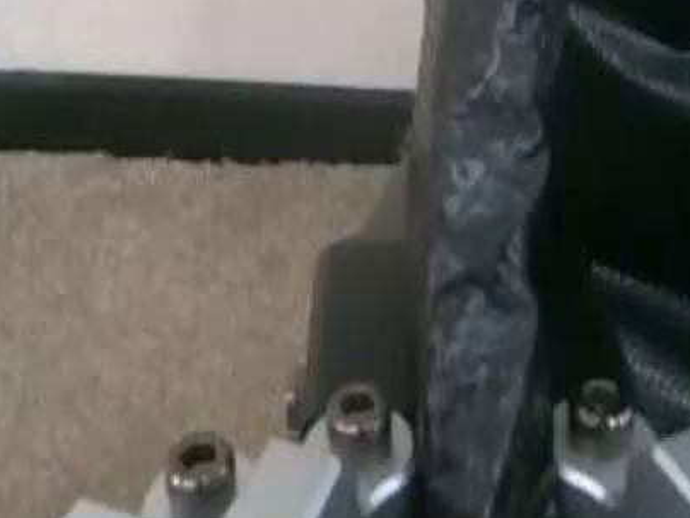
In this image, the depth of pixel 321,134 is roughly 0.619 meters.
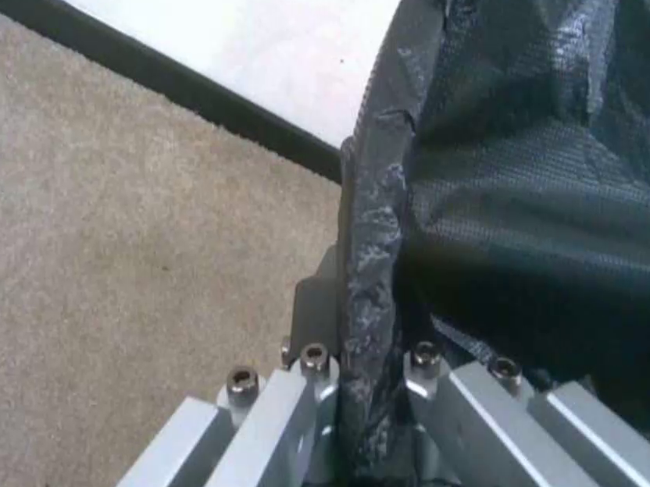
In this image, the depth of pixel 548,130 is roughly 0.167 meters.
